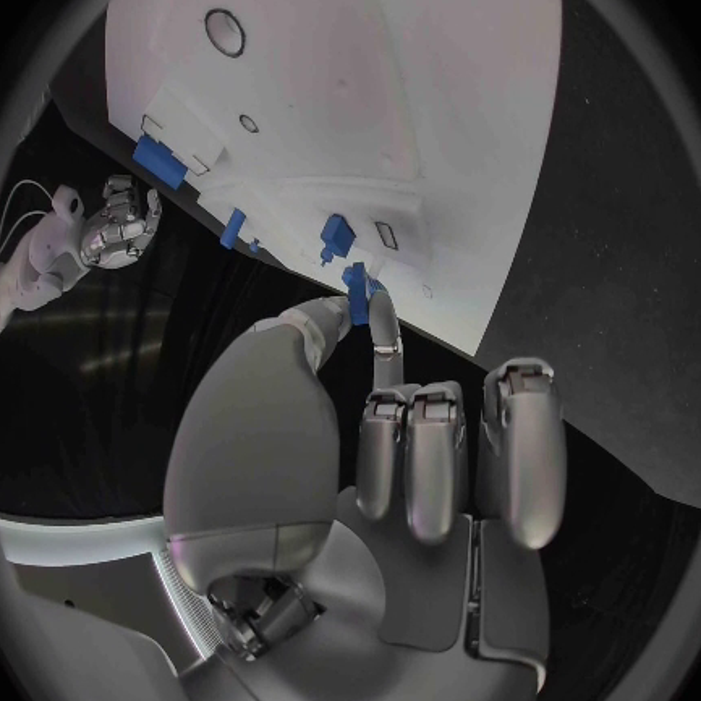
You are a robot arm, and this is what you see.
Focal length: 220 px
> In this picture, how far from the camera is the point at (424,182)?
3.5 in
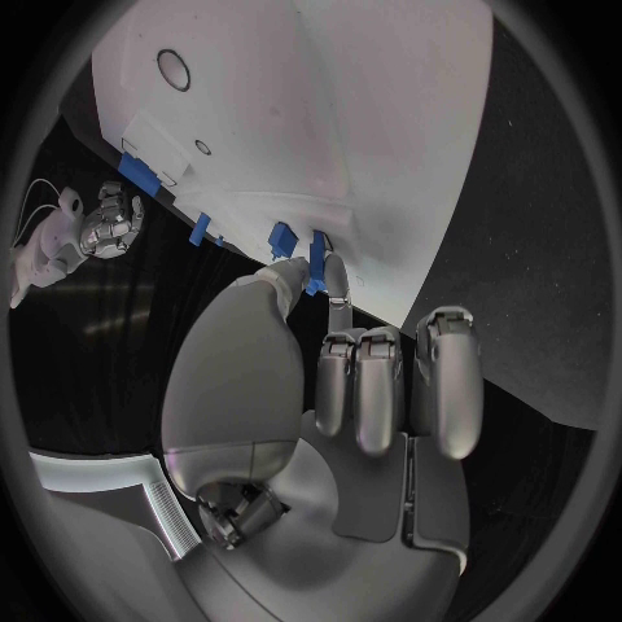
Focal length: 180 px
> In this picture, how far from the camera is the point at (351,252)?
4.8 in
